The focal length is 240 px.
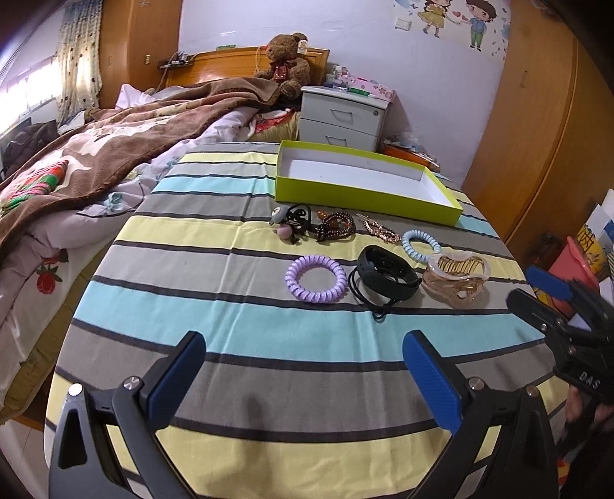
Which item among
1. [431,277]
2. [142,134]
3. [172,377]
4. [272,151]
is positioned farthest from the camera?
[142,134]

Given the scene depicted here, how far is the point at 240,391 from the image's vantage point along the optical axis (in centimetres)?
13.4

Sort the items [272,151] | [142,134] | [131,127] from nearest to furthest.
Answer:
[272,151], [142,134], [131,127]

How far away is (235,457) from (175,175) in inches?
14.51

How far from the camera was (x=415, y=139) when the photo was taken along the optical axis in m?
1.179

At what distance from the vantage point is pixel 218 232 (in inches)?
9.23

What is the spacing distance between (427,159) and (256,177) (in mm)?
1239

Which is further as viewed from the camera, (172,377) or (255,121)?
(255,121)

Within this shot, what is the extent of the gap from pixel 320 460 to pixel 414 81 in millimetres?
1634

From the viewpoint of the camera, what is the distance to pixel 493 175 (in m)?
0.814

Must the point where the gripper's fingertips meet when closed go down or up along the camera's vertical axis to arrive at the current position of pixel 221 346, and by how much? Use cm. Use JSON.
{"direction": "down", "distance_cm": 2.4}

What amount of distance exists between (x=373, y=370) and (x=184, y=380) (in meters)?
0.128

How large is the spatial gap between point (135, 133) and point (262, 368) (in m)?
0.975

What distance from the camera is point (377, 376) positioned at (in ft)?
0.501

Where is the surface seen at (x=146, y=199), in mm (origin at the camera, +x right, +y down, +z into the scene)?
(-218, -90, 264)

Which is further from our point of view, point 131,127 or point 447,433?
point 131,127

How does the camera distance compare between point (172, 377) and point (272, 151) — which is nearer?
point (172, 377)

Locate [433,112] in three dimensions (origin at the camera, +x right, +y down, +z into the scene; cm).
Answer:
(79.2, -92.7, 106.4)

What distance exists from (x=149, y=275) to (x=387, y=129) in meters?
1.526

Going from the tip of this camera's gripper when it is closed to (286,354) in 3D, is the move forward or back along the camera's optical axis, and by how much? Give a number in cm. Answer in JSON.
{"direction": "forward", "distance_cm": 2.8}

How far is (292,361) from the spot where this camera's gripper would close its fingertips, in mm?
42

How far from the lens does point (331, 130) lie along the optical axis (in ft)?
3.240

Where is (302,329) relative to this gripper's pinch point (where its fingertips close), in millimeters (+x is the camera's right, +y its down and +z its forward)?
(-1, 14, 43)

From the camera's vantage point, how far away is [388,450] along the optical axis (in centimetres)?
11.3

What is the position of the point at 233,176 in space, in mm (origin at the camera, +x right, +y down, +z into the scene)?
(-104, -128, 320)

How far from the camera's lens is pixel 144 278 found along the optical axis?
0.595 ft

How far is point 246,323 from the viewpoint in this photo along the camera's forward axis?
0.560ft
